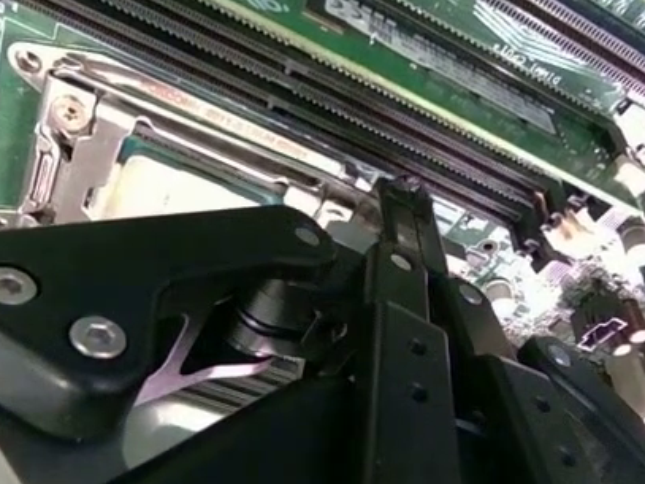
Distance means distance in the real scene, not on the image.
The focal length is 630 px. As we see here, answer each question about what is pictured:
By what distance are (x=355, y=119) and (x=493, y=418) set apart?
8.5 cm

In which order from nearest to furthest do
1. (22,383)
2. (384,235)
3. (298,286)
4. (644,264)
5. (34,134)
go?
(22,383), (298,286), (384,235), (34,134), (644,264)

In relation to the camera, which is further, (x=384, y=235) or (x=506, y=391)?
(x=384, y=235)

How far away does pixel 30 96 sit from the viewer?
154mm

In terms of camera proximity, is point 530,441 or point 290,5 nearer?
point 530,441

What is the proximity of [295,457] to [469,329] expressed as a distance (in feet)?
0.16

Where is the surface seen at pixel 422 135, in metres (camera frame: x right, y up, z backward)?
(0.024, 0.025, -0.149)

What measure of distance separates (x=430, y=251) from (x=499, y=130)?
1.14 inches

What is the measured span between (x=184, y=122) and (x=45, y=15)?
0.122ft

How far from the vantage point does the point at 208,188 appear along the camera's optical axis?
159 millimetres

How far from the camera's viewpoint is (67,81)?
14.5cm

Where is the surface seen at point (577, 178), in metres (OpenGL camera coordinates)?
(0.049, 0.012, -0.119)

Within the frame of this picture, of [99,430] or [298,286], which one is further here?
[298,286]

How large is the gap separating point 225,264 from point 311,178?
6.9 centimetres

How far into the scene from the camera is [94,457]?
0.07 m

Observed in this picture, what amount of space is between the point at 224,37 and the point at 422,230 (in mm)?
60

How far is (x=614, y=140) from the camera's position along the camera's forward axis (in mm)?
138

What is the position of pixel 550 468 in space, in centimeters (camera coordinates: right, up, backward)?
(2.9, -2.8, -7.6)

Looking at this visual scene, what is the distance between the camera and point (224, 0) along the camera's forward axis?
0.10 m

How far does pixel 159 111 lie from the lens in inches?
5.94

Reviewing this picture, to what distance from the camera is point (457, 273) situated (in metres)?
0.18

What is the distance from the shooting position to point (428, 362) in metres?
0.09

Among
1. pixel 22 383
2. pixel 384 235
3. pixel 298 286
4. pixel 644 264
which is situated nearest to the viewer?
pixel 22 383
